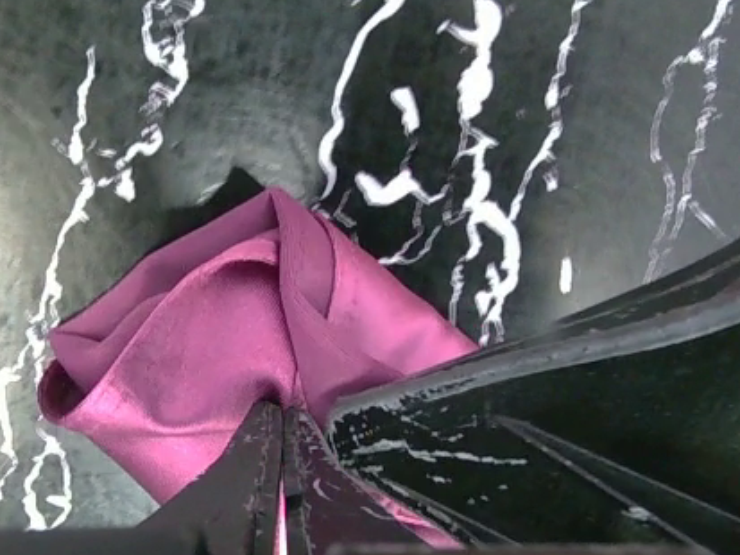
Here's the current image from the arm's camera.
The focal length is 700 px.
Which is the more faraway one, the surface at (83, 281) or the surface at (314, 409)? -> surface at (83, 281)
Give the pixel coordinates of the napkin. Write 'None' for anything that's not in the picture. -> (240, 319)
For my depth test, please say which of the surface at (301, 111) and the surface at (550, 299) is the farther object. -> surface at (550, 299)
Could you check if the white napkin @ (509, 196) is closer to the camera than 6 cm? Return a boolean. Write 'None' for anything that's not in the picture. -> None
